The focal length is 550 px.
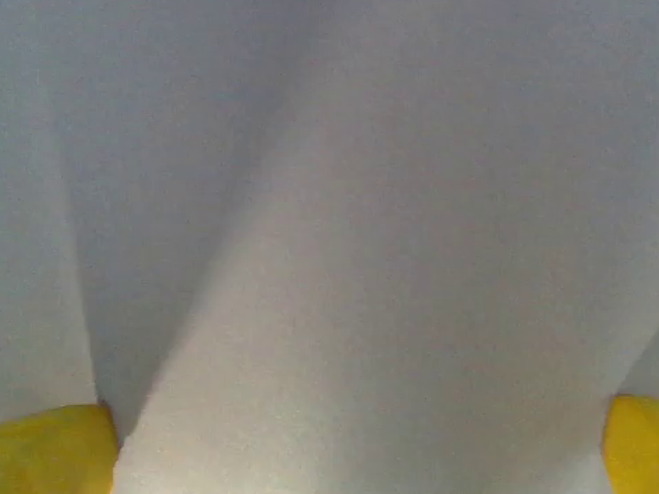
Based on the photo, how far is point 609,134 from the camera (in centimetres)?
7.1

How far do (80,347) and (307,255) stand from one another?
4.0 cm

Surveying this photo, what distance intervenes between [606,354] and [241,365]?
0.058 m

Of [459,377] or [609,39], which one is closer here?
[609,39]

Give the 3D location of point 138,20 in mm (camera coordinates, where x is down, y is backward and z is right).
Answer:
(-28, -68, -24)

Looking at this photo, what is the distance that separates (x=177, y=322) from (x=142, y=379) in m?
0.013

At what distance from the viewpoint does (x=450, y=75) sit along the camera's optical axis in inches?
2.71

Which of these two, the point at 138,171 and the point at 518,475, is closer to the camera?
the point at 138,171

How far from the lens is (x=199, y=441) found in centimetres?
9.5

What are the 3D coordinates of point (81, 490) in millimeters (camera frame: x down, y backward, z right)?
(38, -87, -38)

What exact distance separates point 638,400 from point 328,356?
5.0cm

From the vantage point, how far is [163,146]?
0.074 m

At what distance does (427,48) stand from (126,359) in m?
0.065

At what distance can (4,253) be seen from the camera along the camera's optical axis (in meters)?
0.081

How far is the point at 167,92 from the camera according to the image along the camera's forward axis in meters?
0.071

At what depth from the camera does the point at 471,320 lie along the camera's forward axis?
83 mm

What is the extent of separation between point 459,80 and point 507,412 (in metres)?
0.055

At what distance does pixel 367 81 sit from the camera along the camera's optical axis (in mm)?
70

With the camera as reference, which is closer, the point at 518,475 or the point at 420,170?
the point at 420,170

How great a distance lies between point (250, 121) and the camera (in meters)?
0.072

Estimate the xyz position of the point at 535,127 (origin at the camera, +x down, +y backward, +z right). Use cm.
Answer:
(-1.6, -7.1, 2.8)
